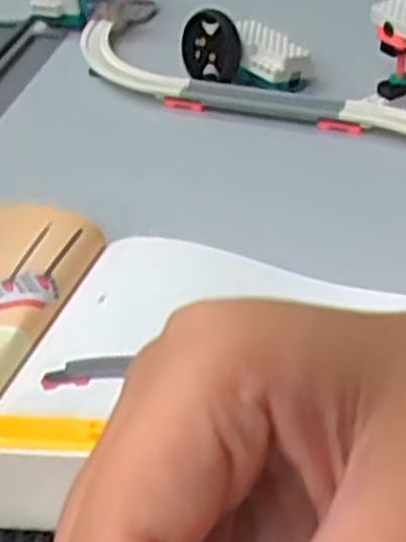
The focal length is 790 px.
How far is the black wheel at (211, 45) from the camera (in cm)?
63.8
